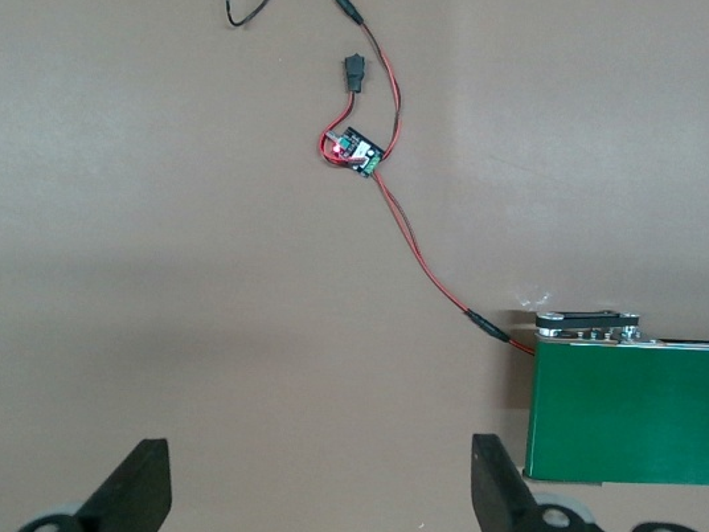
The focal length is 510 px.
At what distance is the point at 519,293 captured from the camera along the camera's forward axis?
1.933 ft

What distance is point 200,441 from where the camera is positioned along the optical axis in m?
0.605

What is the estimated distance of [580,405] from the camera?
1.761 ft

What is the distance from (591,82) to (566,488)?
1.566ft

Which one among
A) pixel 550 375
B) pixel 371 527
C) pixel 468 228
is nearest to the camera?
pixel 550 375

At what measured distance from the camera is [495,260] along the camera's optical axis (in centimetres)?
58.3

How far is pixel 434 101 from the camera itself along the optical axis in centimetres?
55.8

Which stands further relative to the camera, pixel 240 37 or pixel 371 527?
pixel 371 527

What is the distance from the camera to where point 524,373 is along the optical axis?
23.70 inches

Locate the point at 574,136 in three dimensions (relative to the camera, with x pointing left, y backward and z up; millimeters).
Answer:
(-246, -566, 144)

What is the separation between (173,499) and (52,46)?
52.9 centimetres

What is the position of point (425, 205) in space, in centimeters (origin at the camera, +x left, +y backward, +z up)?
(-7.9, -57.3, 6.8)

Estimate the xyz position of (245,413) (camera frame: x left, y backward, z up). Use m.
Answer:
(0.127, -0.601, -0.172)

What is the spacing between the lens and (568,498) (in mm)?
623

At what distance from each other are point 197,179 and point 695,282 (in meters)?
0.582

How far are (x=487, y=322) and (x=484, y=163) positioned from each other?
18.0cm

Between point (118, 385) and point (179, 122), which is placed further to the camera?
point (118, 385)

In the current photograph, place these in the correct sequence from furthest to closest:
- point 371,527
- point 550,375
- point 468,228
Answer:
point 371,527
point 468,228
point 550,375

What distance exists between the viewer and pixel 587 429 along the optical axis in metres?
0.539

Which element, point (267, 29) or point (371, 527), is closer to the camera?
point (267, 29)

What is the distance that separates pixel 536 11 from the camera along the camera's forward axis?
0.547 meters

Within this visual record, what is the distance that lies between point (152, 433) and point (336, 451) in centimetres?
21.6

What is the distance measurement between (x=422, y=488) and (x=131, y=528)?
0.550 metres
